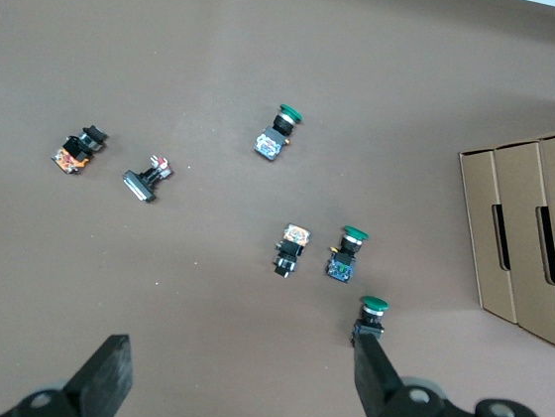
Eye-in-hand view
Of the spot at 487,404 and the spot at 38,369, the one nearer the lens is the spot at 487,404.
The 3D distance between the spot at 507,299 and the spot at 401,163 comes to 9.3 inches.
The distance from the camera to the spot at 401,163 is 23.0 inches.
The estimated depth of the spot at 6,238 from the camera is 22.6 inches.
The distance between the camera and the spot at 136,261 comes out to 22.8 inches.
